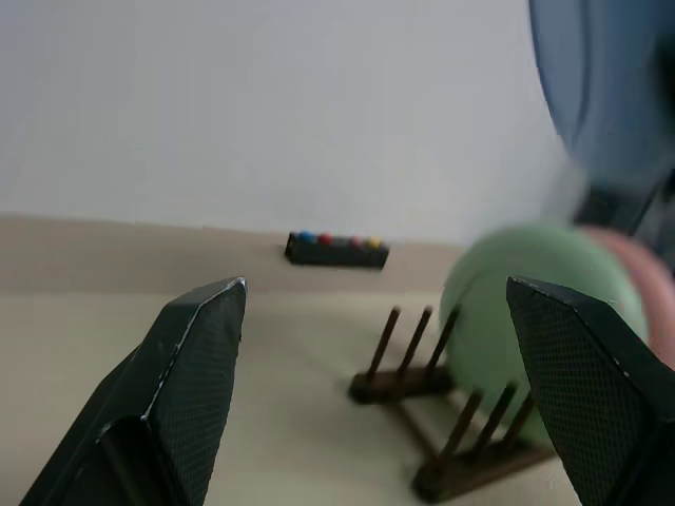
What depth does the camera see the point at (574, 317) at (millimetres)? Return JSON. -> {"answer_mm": 75}
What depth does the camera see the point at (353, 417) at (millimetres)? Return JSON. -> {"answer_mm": 362}
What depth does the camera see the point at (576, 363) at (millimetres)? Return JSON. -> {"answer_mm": 74}
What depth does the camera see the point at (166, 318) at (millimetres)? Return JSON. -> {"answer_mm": 73}
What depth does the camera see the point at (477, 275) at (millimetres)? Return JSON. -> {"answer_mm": 380}
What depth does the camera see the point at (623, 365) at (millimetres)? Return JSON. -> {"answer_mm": 64}
